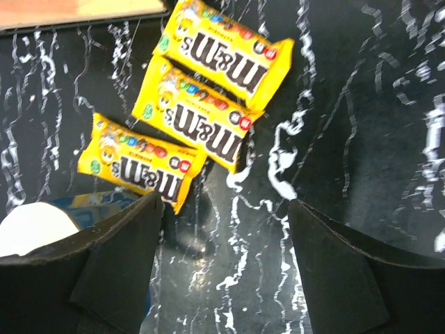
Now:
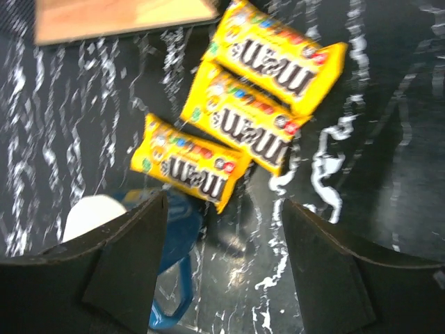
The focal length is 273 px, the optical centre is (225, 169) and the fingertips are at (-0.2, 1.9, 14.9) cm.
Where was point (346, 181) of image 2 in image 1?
[299, 175]
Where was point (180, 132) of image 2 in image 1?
[131, 131]
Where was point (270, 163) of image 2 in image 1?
[226, 159]
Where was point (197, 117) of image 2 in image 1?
[150, 114]
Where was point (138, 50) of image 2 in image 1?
[82, 42]
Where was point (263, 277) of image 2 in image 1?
[224, 276]
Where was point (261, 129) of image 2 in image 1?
[215, 125]
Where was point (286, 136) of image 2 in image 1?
[241, 132]
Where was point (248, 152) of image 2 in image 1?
[204, 149]
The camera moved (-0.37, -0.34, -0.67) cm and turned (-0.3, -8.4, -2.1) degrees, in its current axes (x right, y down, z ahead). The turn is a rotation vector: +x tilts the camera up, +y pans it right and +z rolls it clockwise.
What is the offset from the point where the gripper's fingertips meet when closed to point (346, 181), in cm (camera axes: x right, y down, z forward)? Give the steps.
Same point in image 1: (299, 175)
Lens distortion: small
Without the rotation = (299, 175) rotated by (0.3, 8.4, 2.1) degrees = (344, 177)
Shift in y = 177 - 181 = -4 px, too small to triangulate
Depth by eye ≈ 23.6 cm
Right of the camera = (x - centre x) × depth / focal length = (346 - 225) × 23.6 / 273 = 10.5 cm
Down from the camera = (y - centre y) × depth / focal length = (181 - 169) × 23.6 / 273 = 1.0 cm
Offset = (right, down, depth) - fingertips = (10.5, 1.0, 23.6) - (-0.2, 1.9, 14.9) = (10.7, -0.9, 8.7) cm
Between the fingers? no
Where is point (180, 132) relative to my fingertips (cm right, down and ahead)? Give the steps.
Same point in image 1: (131, 131)
Lens distortion: small
Without the rotation = (131, 131) rotated by (0.3, 8.4, 2.1) degrees = (175, 128)
Shift in x = 175 - 180 = -5 px, too small to triangulate
Depth by eye ≈ 28.7 cm
Right of the camera = (x - centre x) × depth / focal length = (180 - 225) × 28.7 / 273 = -4.7 cm
Down from the camera = (y - centre y) × depth / focal length = (132 - 169) × 28.7 / 273 = -3.9 cm
Offset = (right, down, depth) - fingertips = (-4.7, -3.9, 28.7) - (-0.2, 1.9, 14.9) = (-4.5, -5.8, 13.8) cm
Between the fingers? no
